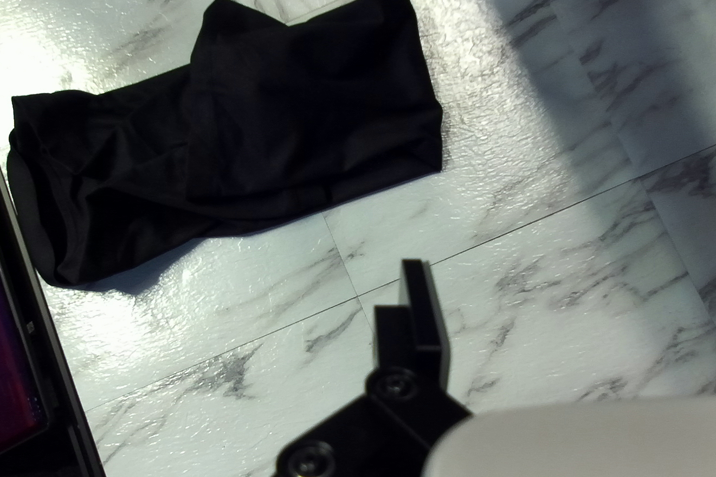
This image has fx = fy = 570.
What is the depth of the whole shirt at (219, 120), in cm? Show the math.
Real span ≈ 44.2 cm
Opposite edges: (10, 184), (424, 58)
Span in the image = sqrt((424 - 10)^2 + (184 - 58)^2) = 433 px
Depth = focal length * real span / span in the image = 570 * 44.2 / 433 = 58.2 cm
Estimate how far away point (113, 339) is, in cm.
59.3
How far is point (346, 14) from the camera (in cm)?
58.9
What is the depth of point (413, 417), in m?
0.098
